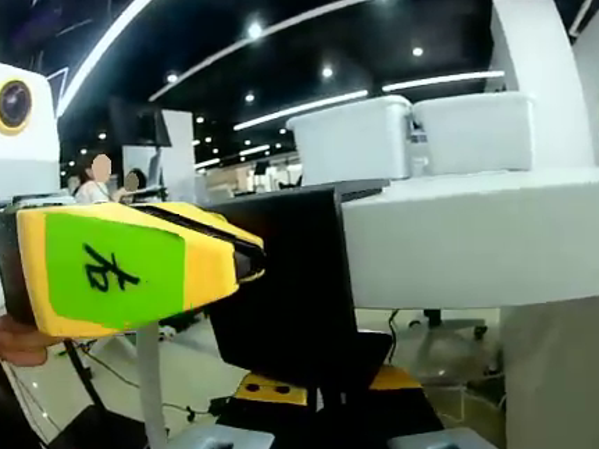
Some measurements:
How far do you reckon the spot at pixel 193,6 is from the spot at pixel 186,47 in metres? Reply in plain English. Measured in 3D, the distance from the spot at pixel 193,6 to the spot at pixel 186,47 is 0.85 meters.
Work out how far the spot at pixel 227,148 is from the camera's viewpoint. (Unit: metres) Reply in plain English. Looking through the camera, the spot at pixel 227,148 is about 5.74 meters away.
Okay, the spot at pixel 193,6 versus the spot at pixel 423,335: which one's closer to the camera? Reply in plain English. For the spot at pixel 193,6 versus the spot at pixel 423,335, closer to the camera is the spot at pixel 423,335.
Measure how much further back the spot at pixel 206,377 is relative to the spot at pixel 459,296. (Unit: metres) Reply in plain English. From the camera, the spot at pixel 206,377 is more distant than the spot at pixel 459,296 by 1.15 meters.
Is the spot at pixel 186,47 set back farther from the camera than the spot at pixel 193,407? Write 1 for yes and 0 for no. 1
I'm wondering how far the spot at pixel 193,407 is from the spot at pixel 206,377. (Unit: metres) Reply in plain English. Measured point to point, the spot at pixel 206,377 and the spot at pixel 193,407 are 0.23 meters apart.
